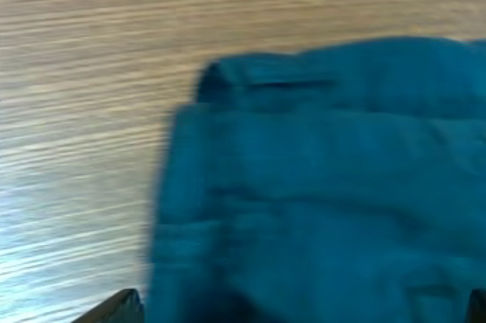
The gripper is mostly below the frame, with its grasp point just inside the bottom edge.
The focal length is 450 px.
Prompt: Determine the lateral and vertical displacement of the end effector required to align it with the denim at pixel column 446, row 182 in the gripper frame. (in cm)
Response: 6.7 centimeters right, then 3.4 centimeters down

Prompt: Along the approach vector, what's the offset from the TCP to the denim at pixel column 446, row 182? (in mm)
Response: Around 115 millimeters

